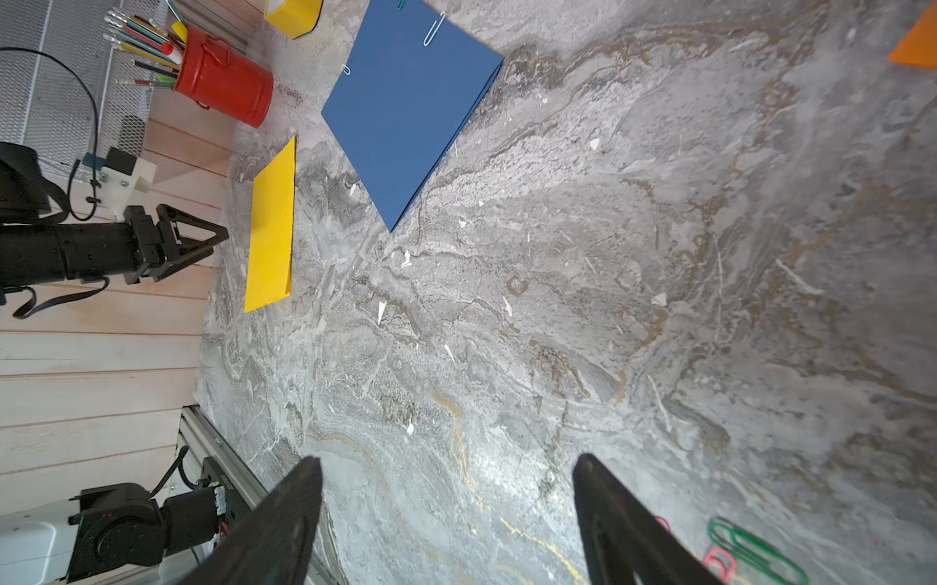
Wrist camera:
The Euclidean distance from the gripper fingertips to the red clip located at 723,560 is 126 millimetres.
The sideways correction needed to align the end effector with the green clip located at 755,550 is 117 millimetres right.
For the fingertips to be even with the green clip located at 755,550, the arm must advance 9 millimetres.
